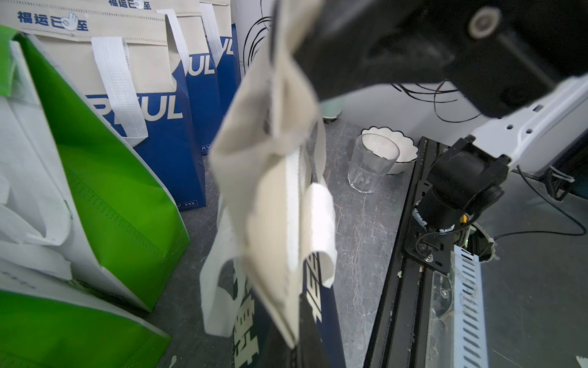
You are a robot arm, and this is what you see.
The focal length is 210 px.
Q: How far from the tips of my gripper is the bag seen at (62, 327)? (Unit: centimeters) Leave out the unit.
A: 15.8
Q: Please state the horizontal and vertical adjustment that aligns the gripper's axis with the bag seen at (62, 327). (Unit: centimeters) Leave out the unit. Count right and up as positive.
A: (-15.0, -4.9)
